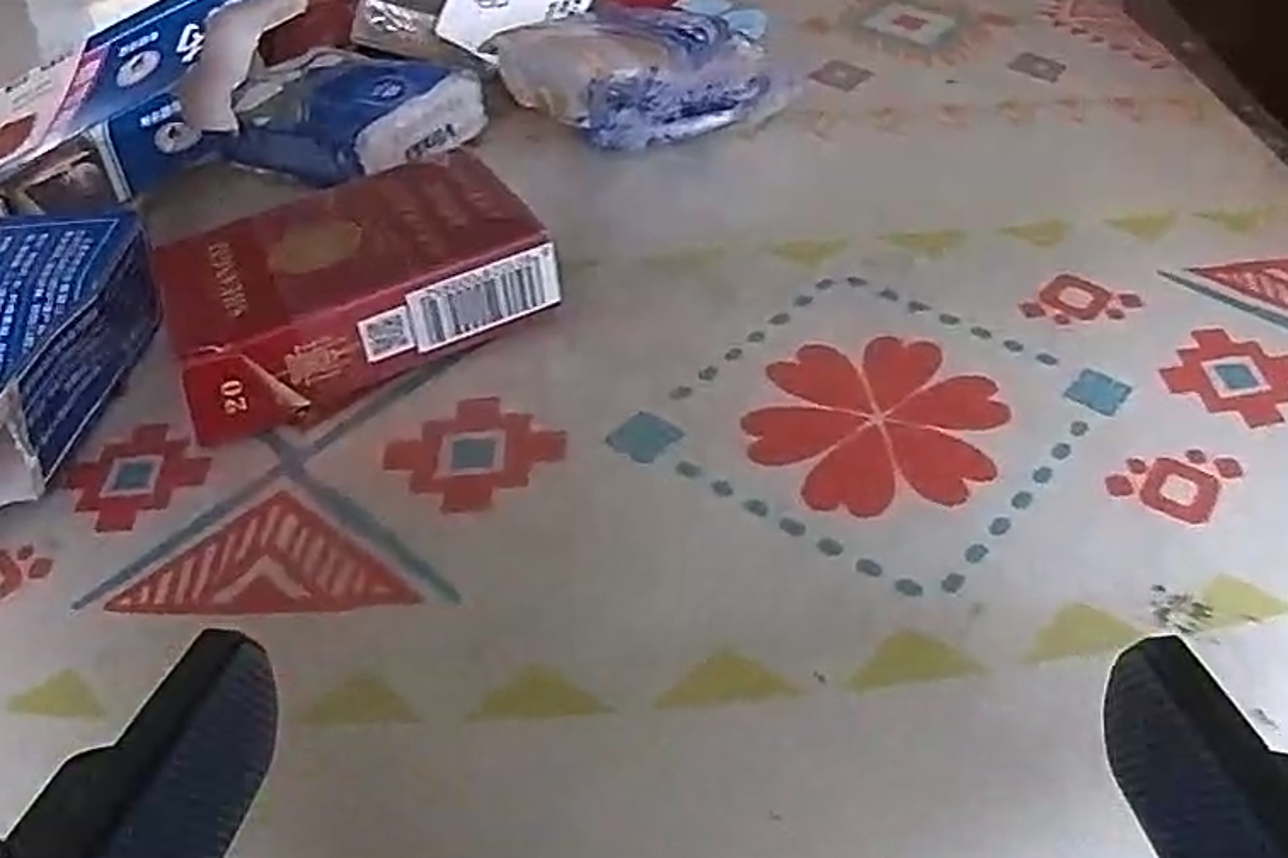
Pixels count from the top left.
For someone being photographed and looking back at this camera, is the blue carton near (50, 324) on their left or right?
right

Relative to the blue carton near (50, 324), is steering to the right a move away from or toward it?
away from

